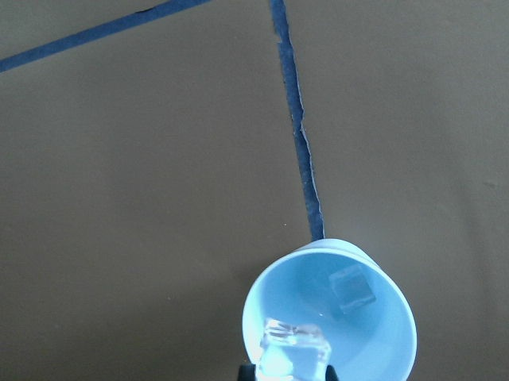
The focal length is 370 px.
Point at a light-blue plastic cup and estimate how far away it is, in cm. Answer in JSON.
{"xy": [371, 339], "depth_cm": 20.2}
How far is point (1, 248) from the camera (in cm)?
31.3
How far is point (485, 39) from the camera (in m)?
0.214
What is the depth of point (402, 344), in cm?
17.2
